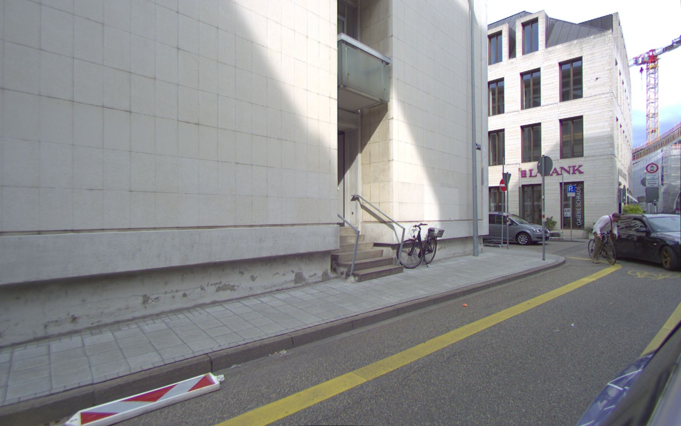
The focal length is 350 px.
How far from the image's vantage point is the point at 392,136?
28.9ft

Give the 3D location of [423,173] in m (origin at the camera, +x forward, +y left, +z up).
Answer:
(9.73, -2.41, 0.94)

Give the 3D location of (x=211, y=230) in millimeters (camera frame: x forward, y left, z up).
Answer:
(5413, 1911, -322)

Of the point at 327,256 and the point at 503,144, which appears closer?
the point at 327,256

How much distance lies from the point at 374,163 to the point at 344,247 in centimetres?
242

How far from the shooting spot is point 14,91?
3.85m

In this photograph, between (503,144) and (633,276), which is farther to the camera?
(503,144)

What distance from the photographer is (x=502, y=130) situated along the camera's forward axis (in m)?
27.2

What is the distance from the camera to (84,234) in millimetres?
4278

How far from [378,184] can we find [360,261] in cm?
235

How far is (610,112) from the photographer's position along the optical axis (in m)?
21.4

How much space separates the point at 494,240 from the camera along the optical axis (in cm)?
1646

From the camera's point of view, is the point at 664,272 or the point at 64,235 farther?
the point at 664,272

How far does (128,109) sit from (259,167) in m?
2.08

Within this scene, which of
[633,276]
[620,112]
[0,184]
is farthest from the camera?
[620,112]

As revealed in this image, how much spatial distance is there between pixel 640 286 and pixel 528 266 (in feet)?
8.59

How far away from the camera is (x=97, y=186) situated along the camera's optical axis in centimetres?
439

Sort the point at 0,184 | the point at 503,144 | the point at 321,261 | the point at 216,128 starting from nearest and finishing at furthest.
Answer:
the point at 0,184, the point at 216,128, the point at 321,261, the point at 503,144

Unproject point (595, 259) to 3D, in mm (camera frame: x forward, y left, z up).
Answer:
(11278, -8311, -1564)

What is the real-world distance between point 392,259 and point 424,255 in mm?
1760

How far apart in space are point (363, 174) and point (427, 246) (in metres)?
2.53

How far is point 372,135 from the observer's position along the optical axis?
9.23m

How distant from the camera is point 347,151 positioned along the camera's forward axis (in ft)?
32.2
